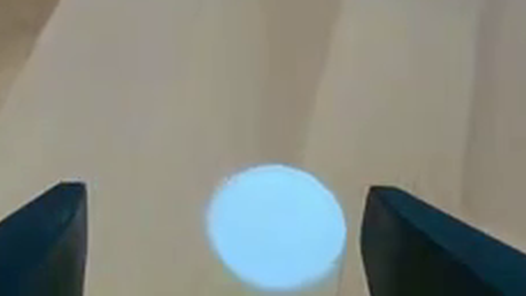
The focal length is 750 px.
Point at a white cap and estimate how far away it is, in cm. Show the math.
Pixel: (274, 216)
Endpoints: (207, 229), (345, 229)
Span in the image = 345 - 207 = 138 px
Physical span: about 2.6 cm
Depth = focal length * physical span / span in the image = 750 * 2.6 / 138 = 14.1 cm
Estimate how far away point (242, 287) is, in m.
0.143
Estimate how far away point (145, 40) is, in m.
0.248
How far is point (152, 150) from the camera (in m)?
0.223
